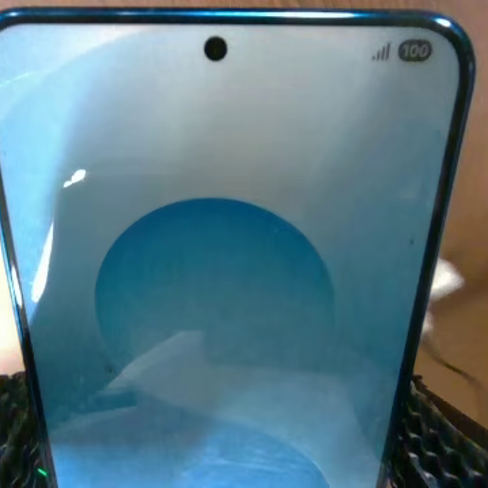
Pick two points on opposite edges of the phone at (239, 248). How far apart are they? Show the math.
True size: about 7.7 cm
Edges: (3, 247), (437, 249)
Size in the image = sqrt((437 - 3)^2 + (249 - 247)^2) = 434 px
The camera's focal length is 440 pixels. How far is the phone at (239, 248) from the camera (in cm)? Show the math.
Distance = focal length * true size / size in the image = 440 * 7.7 / 434 = 7.8 cm
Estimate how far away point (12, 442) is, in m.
0.080
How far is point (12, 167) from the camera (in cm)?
7.3
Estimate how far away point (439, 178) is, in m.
0.072
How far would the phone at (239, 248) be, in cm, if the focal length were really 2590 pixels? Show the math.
Distance = focal length * true size / size in the image = 2590 * 7.7 / 434 = 46.0 cm
